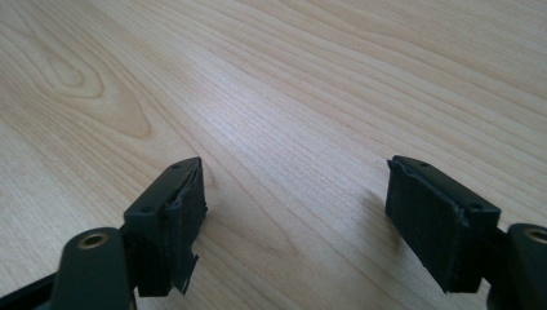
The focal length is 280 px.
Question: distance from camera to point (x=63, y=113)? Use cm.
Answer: Roughly 12.9 cm.

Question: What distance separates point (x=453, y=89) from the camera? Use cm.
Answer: 13.7 cm, roughly.

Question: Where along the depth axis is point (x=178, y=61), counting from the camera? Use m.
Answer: That's 0.146 m.

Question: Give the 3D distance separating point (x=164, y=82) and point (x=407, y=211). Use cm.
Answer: roughly 12.2 cm

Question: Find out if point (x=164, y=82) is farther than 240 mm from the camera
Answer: No

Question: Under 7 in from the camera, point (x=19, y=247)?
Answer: Yes

